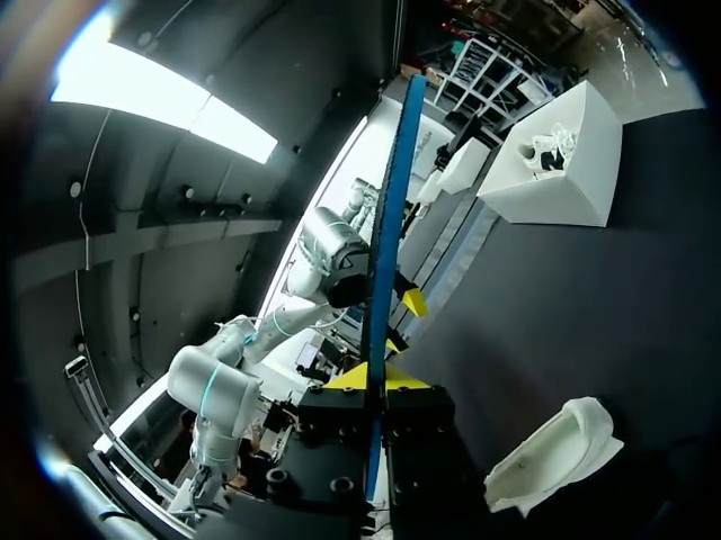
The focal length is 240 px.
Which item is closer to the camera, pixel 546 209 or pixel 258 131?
pixel 546 209

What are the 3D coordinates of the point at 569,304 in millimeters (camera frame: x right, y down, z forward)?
(326, 46, 302)

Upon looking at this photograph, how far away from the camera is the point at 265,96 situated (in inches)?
90.38

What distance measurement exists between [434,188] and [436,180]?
0.083 meters

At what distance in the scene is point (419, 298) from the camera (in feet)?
1.076

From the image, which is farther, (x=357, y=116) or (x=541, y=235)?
(x=357, y=116)

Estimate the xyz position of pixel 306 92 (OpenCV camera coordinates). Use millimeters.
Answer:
(-1212, -3169, 3019)

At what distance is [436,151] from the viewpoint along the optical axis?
417.2 centimetres

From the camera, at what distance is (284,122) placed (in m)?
3.096

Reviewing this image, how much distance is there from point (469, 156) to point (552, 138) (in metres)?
0.897

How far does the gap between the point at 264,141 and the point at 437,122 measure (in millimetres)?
3645

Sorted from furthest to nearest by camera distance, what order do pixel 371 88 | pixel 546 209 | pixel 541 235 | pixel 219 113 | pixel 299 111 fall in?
pixel 371 88
pixel 299 111
pixel 219 113
pixel 541 235
pixel 546 209

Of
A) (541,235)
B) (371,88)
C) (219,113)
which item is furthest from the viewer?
(371,88)

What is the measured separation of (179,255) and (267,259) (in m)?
2.244

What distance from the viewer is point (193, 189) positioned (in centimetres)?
213.2

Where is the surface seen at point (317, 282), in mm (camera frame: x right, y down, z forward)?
(-138, 14, 528)

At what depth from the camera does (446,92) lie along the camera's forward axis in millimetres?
3445

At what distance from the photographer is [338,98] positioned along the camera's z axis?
3.893m

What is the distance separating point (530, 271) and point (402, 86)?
5.324 meters

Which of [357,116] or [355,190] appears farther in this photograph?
[357,116]

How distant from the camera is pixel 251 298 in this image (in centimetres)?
492.2

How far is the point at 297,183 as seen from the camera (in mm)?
4360

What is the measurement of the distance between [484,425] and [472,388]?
0.104 meters
